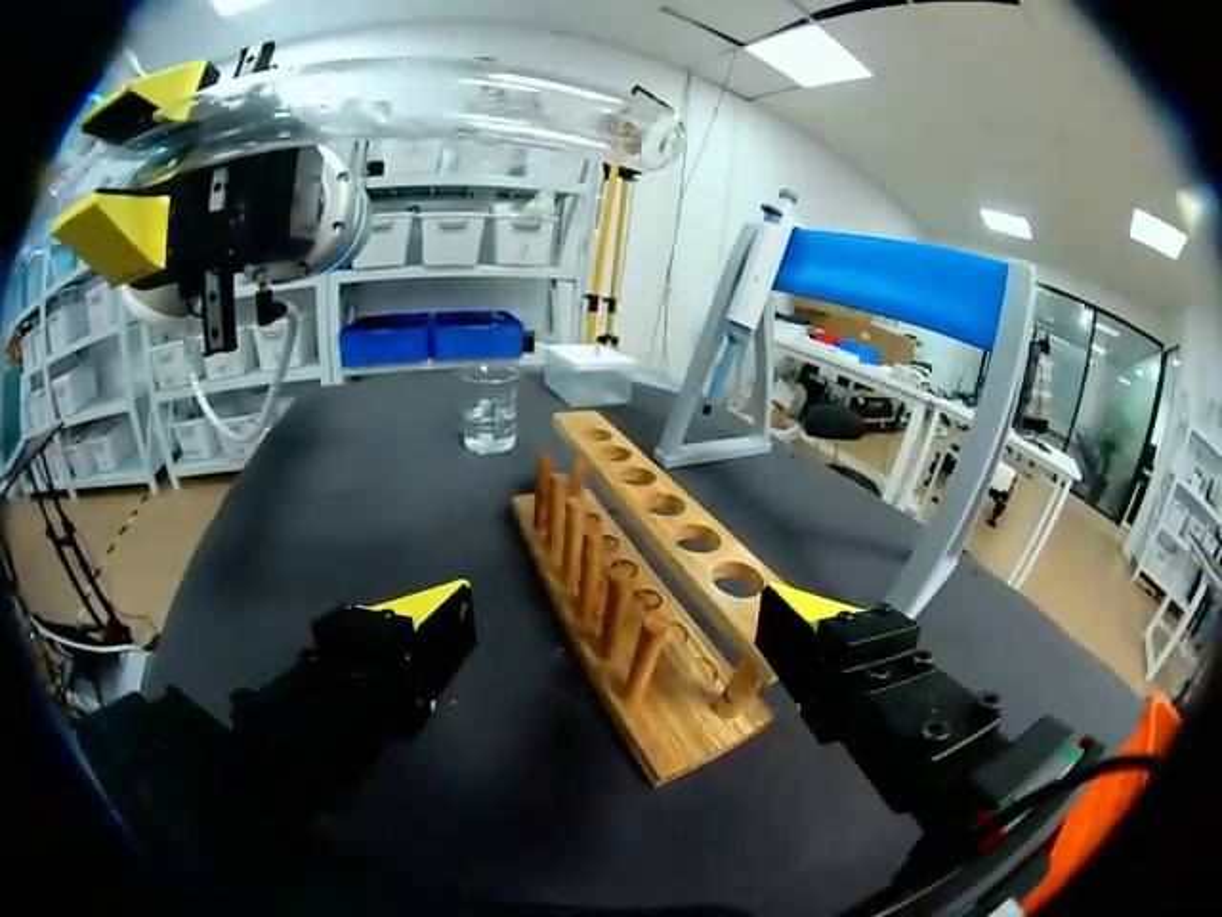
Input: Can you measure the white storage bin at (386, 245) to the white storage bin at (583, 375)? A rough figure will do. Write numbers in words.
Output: one hundred thirty-nine centimetres
